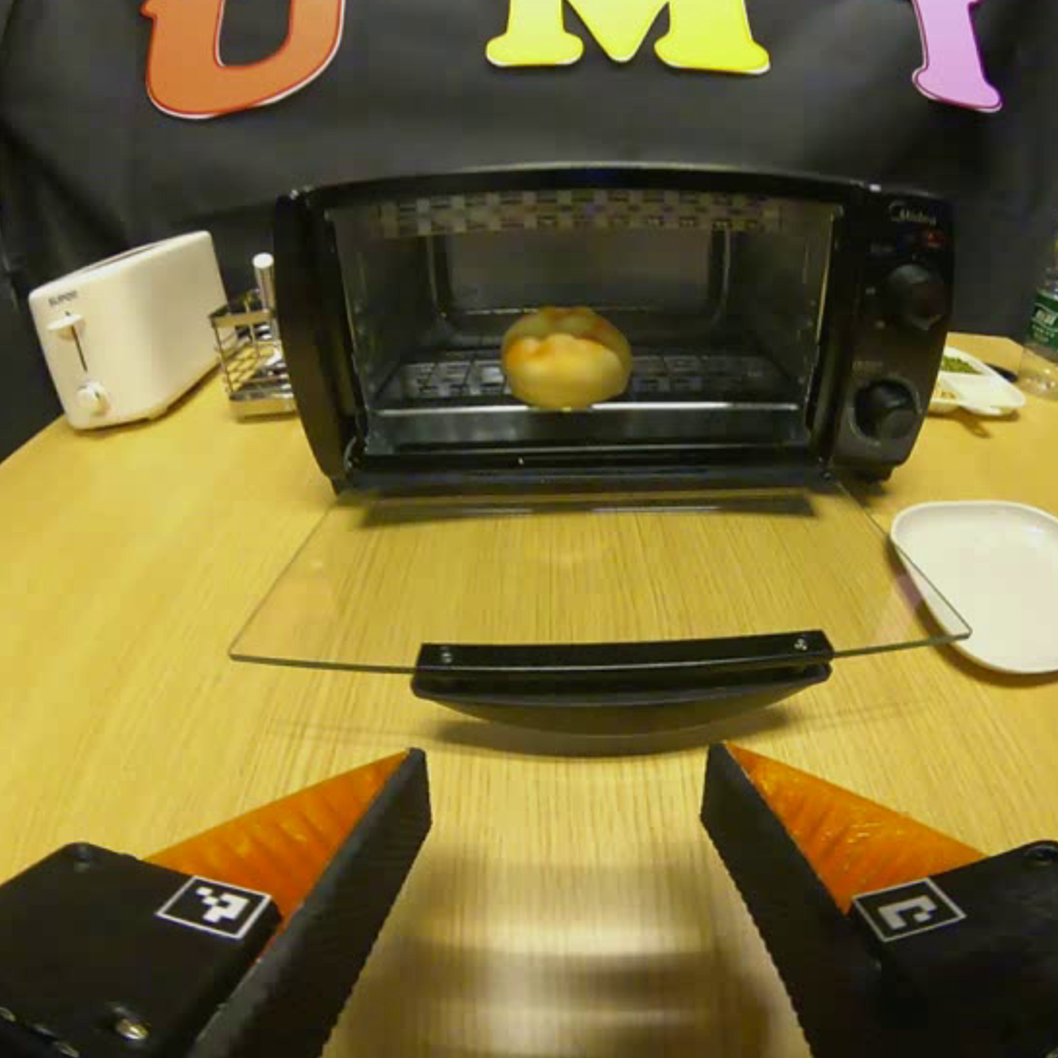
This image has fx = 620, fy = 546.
Operator: The round golden bun seen at (565, 356) less wide than 10 cm?
Robot: yes
Operator: Between the black electric oven seen at (897, 292) and the white toaster seen at (125, 325), what's the distance in centimetres?
Robot: They're about 52.1 cm apart.
Operator: Which one is more in the foreground, the white toaster seen at (125, 325) or the black electric oven seen at (897, 292)?
Robot: The black electric oven is closer.
Operator: Please tell me the depth of the empty white plate seen at (1024, 585) as seen from the camera. (in centimetres)
Robot: Roughly 25.3 cm from the viewpoint.
Operator: Can you estimate how far the round golden bun seen at (565, 356) is from the empty white plate seen at (1024, 585) in centimetres?
Robot: That's roughly 26.6 cm.
